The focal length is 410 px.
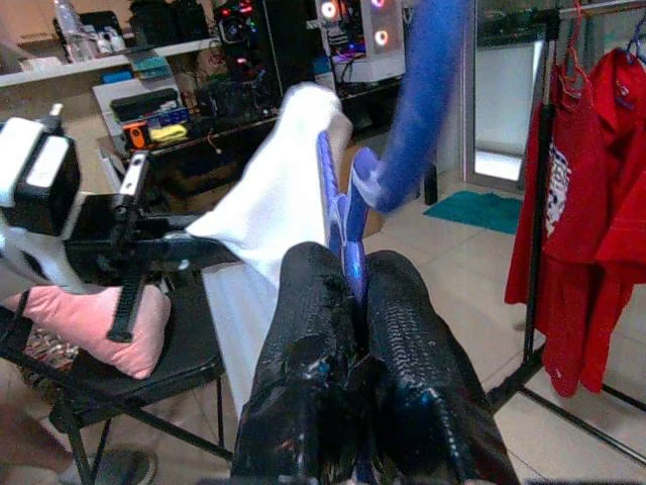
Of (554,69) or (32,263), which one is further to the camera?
(554,69)

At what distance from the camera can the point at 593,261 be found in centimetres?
71.4

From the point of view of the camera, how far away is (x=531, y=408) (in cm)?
98.6

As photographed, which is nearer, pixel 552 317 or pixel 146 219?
pixel 146 219

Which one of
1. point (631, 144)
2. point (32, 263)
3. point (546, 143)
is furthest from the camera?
point (546, 143)

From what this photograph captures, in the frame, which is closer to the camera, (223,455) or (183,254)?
(183,254)

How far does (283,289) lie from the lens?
78 mm

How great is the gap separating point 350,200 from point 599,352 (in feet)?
3.105

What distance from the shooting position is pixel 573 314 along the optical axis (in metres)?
0.821

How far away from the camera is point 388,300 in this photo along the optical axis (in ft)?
0.241

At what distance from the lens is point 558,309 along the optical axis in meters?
0.873

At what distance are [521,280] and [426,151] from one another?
1.113 metres

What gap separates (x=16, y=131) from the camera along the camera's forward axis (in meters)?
0.191

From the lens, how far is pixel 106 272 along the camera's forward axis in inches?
9.70

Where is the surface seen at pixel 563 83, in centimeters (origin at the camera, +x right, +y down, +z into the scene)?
(46.9, -30.6, 79.1)

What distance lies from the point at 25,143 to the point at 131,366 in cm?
80.1

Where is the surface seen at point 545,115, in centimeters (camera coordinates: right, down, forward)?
(45.3, -25.3, 82.8)

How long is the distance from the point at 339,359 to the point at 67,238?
0.225 meters

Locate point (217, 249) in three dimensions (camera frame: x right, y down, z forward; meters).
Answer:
(-0.065, 0.006, 0.244)

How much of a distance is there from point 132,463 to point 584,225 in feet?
3.955

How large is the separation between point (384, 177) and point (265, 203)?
14.6 cm

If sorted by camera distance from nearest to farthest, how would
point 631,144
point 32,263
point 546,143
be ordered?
1. point 32,263
2. point 631,144
3. point 546,143

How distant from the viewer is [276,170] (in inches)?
8.21
